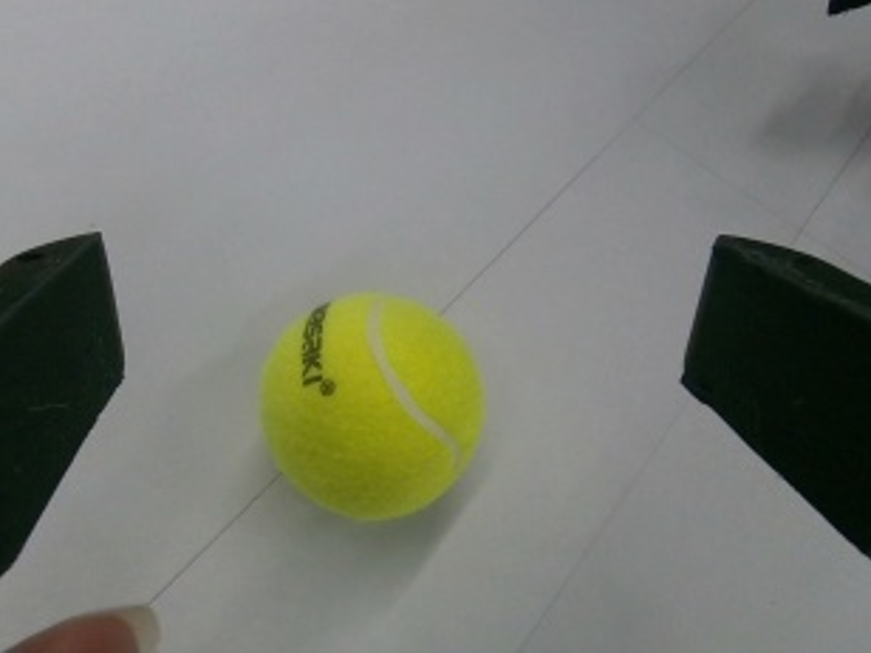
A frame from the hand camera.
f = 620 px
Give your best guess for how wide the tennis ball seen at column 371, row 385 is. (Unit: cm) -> About 6 cm, judging by the image.
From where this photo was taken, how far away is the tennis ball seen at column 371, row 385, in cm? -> It's roughly 16 cm from the lens.
